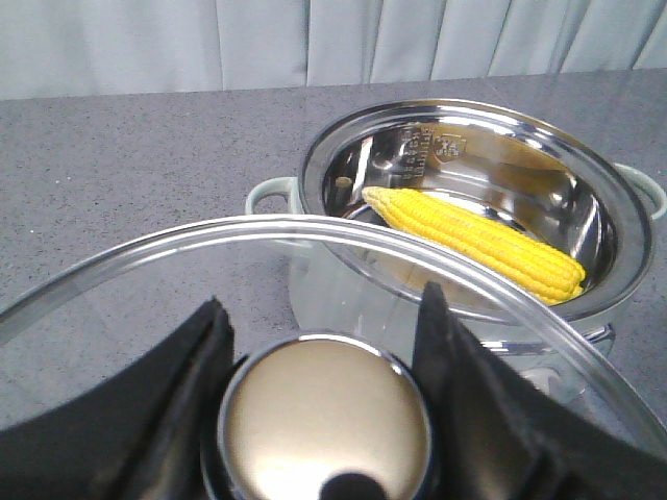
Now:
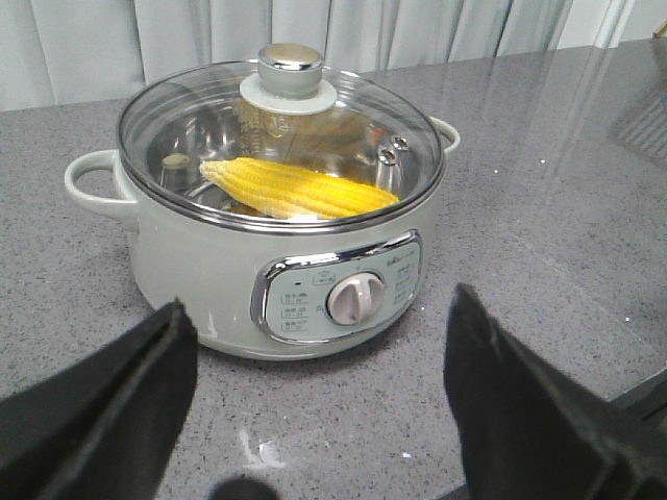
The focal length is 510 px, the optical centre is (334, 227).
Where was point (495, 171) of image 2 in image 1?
out of view
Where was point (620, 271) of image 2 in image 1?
out of view
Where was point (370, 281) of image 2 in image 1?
[550, 378]
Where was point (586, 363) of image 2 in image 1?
out of view
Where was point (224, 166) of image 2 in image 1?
[388, 196]
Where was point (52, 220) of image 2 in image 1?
[215, 217]
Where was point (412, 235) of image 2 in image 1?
[606, 331]
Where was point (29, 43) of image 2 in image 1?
[208, 30]
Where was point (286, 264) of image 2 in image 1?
hidden
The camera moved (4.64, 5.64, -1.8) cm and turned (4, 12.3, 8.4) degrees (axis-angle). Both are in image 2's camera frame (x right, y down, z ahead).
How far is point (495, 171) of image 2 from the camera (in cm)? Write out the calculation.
Match in image 1: out of view, so can't triangulate
Depth ~ 63.8 cm
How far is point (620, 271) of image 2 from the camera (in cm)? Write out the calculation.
Match in image 1: out of view, so can't triangulate
Depth ~ 50.1 cm
